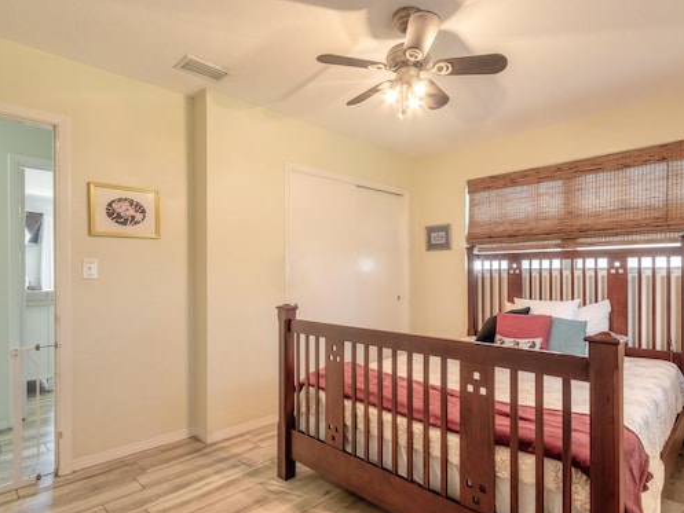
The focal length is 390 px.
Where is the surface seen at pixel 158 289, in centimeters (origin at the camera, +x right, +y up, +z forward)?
(-125, -23, 276)

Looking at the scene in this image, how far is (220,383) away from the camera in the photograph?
2.79m

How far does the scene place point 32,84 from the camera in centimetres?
238

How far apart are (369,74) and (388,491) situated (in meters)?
2.35

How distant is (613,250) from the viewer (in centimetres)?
280

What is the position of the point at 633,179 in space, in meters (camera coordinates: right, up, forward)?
(2.21, 0.58, 2.79)

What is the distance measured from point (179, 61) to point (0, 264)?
2.13 metres

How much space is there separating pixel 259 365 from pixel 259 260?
31.6 inches

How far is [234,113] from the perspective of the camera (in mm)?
2942

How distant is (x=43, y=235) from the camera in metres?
4.69

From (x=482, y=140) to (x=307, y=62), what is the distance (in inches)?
79.0

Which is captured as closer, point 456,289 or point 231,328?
point 231,328

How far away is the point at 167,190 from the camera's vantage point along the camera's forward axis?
2828mm

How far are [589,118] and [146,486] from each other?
156 inches

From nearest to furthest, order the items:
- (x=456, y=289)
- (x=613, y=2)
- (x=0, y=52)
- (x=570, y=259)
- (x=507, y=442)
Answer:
1. (x=507, y=442)
2. (x=613, y=2)
3. (x=0, y=52)
4. (x=570, y=259)
5. (x=456, y=289)

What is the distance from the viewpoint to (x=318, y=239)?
11.3 feet

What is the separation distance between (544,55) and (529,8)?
47cm

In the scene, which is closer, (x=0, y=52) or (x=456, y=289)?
(x=0, y=52)

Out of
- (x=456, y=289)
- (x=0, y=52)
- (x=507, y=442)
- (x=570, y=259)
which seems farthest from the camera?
(x=456, y=289)

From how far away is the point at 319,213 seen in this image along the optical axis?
3.45 m

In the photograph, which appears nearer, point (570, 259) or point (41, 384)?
point (570, 259)

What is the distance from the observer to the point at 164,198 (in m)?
2.82

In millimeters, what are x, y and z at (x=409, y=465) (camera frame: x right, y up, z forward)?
(294, -903, 1617)
